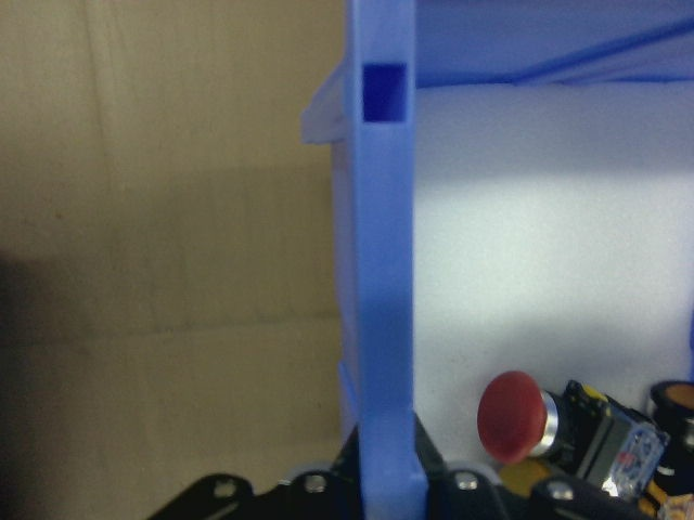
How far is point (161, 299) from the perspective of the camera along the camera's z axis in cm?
29.5

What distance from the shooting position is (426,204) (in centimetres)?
20.4

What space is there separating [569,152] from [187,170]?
0.652 ft

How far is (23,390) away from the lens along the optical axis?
29.2 cm

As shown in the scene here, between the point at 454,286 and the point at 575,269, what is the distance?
56 millimetres

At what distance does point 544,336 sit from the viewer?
22.5cm

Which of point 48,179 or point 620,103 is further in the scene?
point 48,179

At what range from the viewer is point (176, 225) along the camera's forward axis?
28.8 centimetres

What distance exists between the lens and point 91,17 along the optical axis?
0.859 feet

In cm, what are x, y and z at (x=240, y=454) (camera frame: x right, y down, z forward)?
(-7.1, 12.5, 32.1)

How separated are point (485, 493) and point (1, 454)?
31.1cm

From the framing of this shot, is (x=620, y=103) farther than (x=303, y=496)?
Yes

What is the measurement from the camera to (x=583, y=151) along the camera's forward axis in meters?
0.210

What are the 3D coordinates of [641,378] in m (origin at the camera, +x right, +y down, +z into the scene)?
(0.137, 0.057, 0.237)

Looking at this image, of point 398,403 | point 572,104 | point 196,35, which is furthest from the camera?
point 196,35

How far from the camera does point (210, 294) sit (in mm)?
299

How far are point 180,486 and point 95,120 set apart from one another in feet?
0.746

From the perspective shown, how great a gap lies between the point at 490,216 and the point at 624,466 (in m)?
0.116

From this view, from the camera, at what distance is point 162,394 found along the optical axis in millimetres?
306

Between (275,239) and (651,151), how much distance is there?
0.196 metres

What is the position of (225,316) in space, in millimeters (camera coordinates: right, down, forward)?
(-76, 35, 303)

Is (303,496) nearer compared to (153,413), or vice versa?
(303,496)

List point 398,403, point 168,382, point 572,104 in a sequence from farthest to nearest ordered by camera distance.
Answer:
1. point 168,382
2. point 572,104
3. point 398,403
